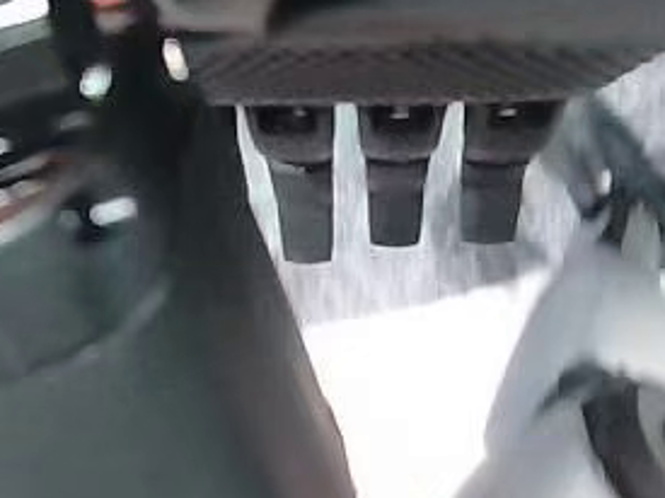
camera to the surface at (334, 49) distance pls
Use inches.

Roughly 2.7 in.

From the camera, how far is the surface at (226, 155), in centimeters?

Roughly 7.2 cm.

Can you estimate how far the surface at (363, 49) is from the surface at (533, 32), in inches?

Roughly 0.6 in.

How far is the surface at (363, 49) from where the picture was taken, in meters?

Roughly 0.069 m.

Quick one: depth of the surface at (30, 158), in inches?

Roughly 2.2 in.

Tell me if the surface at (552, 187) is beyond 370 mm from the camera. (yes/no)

Yes.

